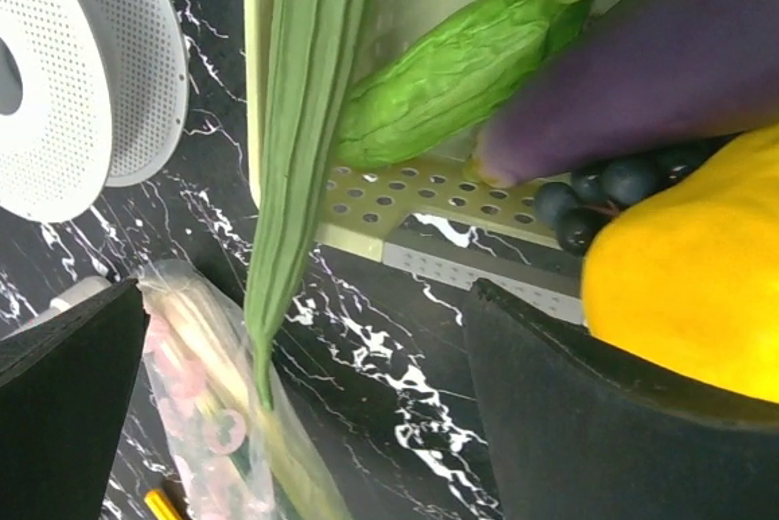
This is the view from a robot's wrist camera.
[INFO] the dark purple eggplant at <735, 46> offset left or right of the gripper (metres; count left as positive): -0.10
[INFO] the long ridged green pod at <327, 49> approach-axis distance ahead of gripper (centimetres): 10
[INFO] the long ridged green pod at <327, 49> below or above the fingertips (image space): above
